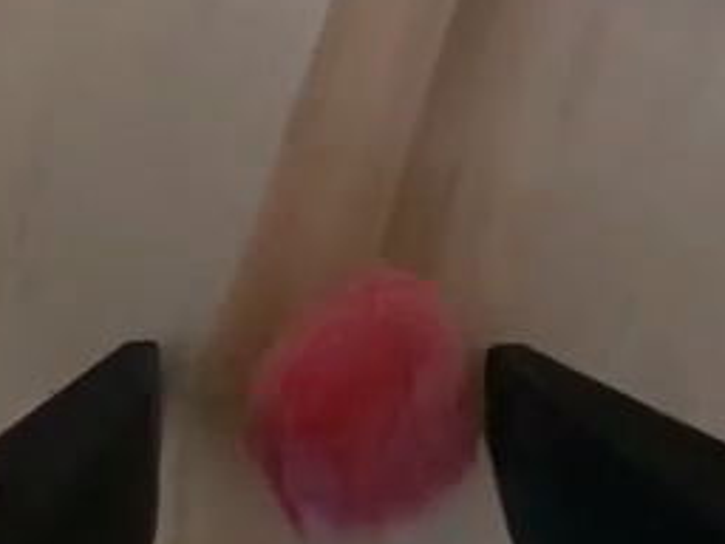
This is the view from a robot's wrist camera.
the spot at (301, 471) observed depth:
100 mm.
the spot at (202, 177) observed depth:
107 mm.
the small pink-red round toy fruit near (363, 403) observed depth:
99 mm.
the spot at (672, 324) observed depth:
120 mm.
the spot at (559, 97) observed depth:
112 mm.
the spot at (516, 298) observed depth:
116 mm.
